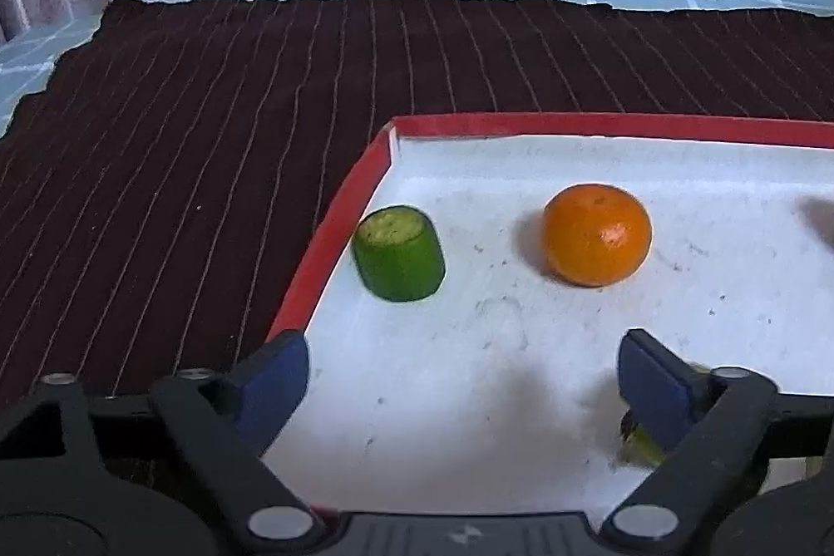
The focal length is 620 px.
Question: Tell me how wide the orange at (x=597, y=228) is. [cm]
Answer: 4.3 cm

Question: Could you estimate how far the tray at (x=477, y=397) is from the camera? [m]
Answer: 0.205 m

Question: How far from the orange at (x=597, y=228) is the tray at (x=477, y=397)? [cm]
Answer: 7.7 cm

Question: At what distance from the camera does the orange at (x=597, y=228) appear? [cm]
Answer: 23.0 cm

